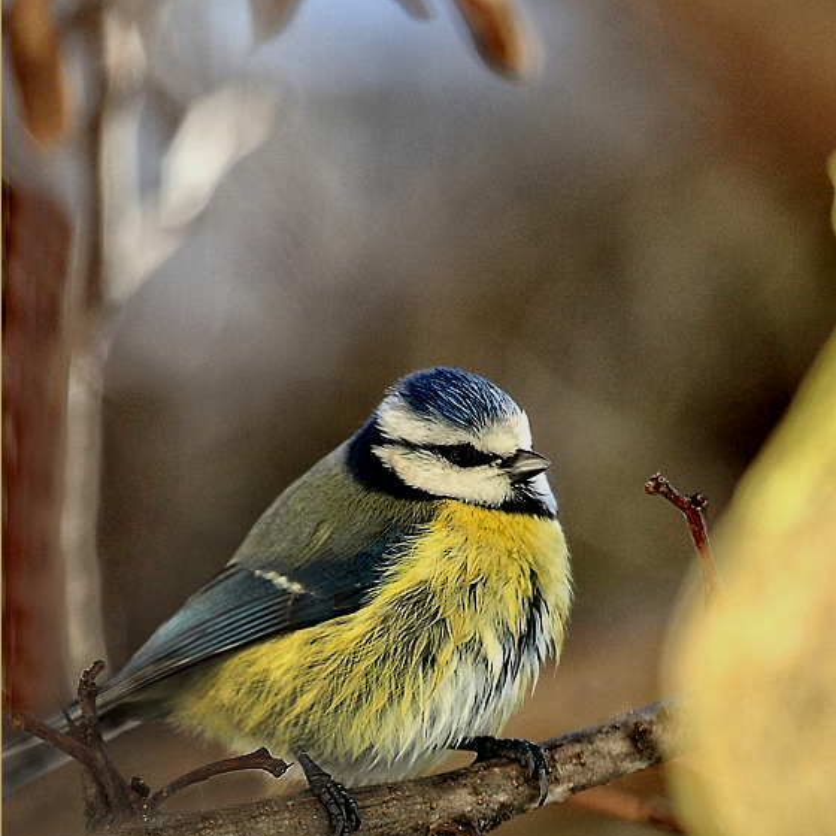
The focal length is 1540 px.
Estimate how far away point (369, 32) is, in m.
0.258
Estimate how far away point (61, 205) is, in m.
0.248
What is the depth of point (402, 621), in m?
0.232
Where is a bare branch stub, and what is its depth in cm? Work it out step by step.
Position in the image: (218, 771)
Opposite edges: (147, 799), (285, 762)
Span in the image = √((285 - 147)² + (799 - 762)²) = 143 px
Actual span ≈ 1.9 cm
Distance from the camera = focal length · actual span / span in the image = 1540 · 1.9 / 143 = 20.5 cm
